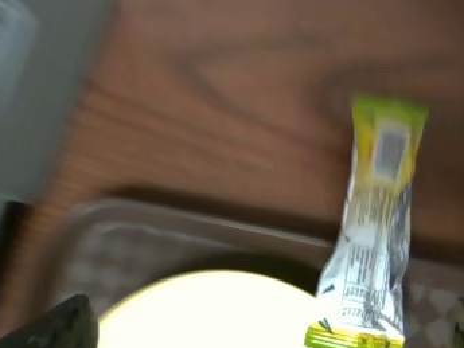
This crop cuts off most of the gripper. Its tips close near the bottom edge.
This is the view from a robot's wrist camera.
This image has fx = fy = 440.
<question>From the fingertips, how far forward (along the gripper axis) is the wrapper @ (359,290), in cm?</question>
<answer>I'd say 9.5 cm.</answer>
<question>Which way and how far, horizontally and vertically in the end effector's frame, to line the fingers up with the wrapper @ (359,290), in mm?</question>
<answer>It's 43 mm right and 65 mm down in the gripper's frame.</answer>
